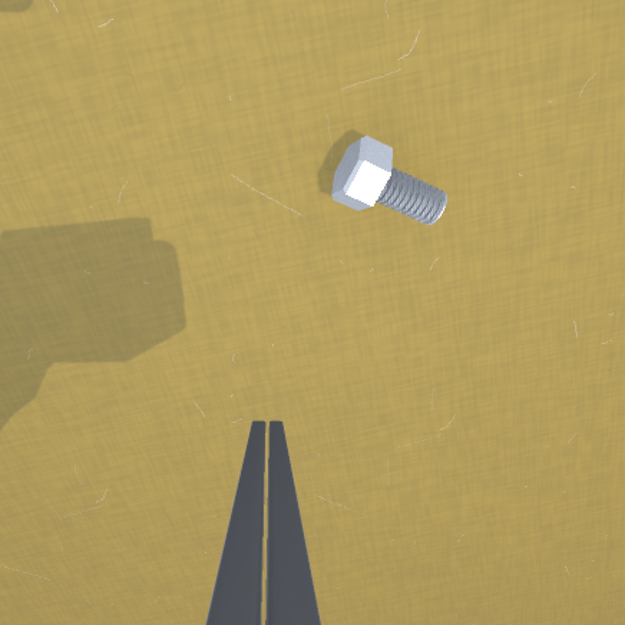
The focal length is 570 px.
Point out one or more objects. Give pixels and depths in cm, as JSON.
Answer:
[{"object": "bolt", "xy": [377, 181], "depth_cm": 21.7}]

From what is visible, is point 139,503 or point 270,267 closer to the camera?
point 270,267

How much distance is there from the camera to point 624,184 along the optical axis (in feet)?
0.844

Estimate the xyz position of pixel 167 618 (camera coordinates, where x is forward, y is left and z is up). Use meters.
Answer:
(0.380, 0.096, -0.200)

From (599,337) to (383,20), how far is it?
19.3 cm

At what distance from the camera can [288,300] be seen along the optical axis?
0.268 metres

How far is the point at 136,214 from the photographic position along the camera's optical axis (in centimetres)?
23.8

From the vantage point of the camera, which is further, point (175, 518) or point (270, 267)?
point (175, 518)

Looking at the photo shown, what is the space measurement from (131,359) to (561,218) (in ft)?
0.696

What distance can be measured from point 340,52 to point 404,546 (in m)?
0.294

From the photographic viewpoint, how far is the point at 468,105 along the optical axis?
231 millimetres

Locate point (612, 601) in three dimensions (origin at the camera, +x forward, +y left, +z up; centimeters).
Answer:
(42.1, -20.9, -20.1)

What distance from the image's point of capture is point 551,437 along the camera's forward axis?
0.333 meters

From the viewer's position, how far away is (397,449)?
1.066 ft

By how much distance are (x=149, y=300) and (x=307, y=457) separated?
128mm

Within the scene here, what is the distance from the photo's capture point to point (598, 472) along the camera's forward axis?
0.352 metres

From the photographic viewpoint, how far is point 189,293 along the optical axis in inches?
10.24
